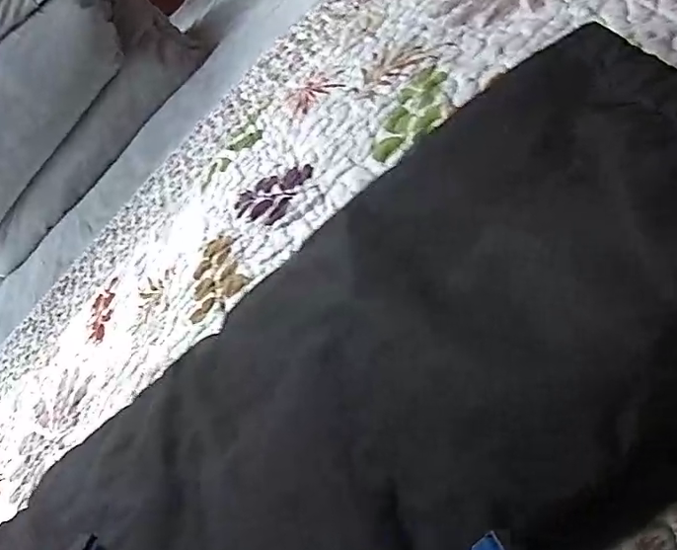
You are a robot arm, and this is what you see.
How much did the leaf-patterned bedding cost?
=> I can't tell what it cost from a photo.
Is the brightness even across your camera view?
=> No, the left side is overexposed.
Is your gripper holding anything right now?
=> No, I don't see anything held in the gripper.
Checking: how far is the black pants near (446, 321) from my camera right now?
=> 202 mm
